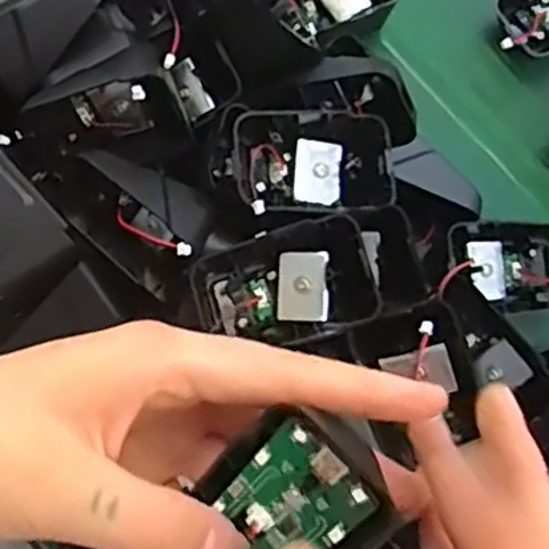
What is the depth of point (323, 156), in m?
0.325
